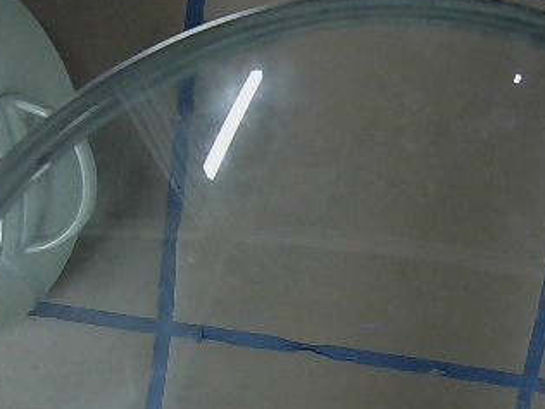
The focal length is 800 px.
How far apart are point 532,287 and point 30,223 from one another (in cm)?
29.9

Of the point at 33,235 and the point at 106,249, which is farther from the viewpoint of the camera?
the point at 106,249

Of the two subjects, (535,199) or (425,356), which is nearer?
(535,199)

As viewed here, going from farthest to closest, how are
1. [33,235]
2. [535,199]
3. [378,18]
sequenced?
[535,199]
[33,235]
[378,18]

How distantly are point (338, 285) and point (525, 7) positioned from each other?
0.339 meters

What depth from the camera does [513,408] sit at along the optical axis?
50.5 centimetres

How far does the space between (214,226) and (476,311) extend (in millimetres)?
172

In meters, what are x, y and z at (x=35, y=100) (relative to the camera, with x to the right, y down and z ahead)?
(-0.113, -0.049, 0.399)

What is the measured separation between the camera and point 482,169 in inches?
17.96

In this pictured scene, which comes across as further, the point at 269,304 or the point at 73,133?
the point at 269,304

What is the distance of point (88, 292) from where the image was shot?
518 mm

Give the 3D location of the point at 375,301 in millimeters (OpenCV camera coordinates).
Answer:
(65, 61, 502)

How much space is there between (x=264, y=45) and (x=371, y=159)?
0.890ft

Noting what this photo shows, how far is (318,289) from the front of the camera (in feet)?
1.653

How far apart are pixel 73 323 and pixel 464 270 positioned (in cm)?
25.2

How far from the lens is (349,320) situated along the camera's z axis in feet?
1.658

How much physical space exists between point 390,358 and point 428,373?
0.088ft

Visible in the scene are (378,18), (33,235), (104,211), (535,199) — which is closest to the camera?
(378,18)

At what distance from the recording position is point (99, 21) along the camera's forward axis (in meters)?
0.484

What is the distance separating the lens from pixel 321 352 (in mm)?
511

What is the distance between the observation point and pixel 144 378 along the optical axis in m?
0.526

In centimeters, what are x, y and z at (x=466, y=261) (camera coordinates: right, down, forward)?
(12.0, 3.5, 49.0)

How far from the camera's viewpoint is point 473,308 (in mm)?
496
